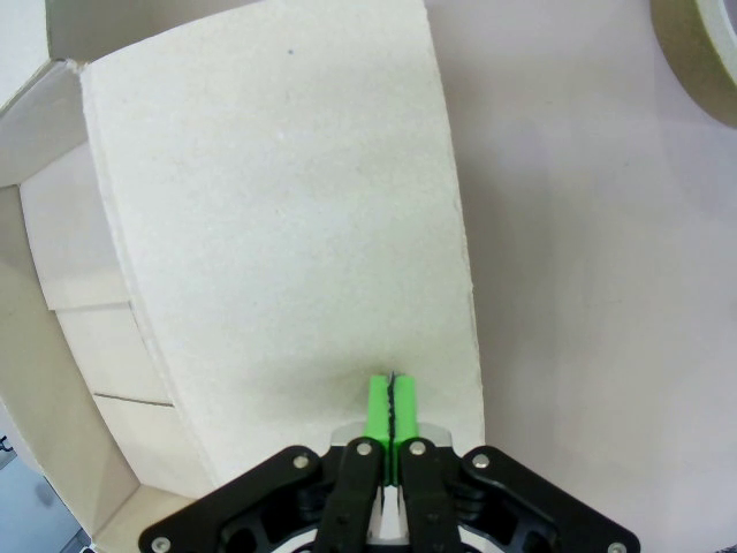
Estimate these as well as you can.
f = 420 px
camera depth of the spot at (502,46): 6.5 inches.
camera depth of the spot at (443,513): 3.0 inches.
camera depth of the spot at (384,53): 3.9 inches.
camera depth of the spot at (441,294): 4.8 inches.
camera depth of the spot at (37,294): 11.5 inches.
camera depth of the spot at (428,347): 5.1 inches.
